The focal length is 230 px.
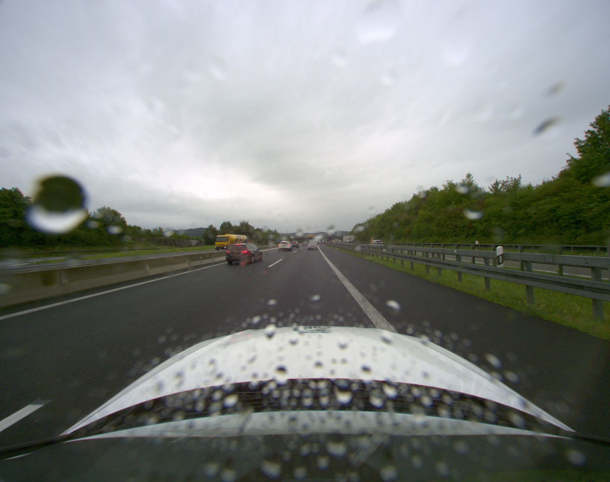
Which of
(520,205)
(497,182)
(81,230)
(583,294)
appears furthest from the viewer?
(81,230)

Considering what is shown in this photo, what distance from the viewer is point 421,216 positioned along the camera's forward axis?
46.0 metres

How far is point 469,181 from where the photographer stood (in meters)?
38.6

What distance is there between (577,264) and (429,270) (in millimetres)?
7746

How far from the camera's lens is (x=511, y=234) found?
2546cm

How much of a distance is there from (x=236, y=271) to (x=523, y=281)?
1111cm

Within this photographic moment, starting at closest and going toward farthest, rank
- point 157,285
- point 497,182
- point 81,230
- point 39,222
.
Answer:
point 157,285, point 497,182, point 39,222, point 81,230

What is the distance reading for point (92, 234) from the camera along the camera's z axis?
52.6 meters

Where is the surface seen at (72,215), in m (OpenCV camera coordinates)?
(-53.65, -5.37, 51.73)

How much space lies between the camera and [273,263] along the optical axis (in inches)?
623

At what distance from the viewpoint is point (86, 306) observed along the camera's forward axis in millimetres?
5715

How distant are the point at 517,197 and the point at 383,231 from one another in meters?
46.4

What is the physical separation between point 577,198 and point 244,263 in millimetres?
27700

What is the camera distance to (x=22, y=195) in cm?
4047

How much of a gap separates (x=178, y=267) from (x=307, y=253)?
1910cm

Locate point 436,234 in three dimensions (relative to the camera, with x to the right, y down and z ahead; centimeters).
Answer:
(2335, -100, 4175)

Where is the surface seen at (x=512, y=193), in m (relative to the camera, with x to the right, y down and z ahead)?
(23.49, -5.24, 26.39)

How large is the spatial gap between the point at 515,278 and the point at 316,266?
9.76 metres

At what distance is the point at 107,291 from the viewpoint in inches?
289

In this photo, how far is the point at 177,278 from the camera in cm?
1006

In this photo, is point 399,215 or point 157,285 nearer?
point 157,285

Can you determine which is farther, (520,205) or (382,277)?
(520,205)

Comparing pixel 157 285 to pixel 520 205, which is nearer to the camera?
pixel 157 285
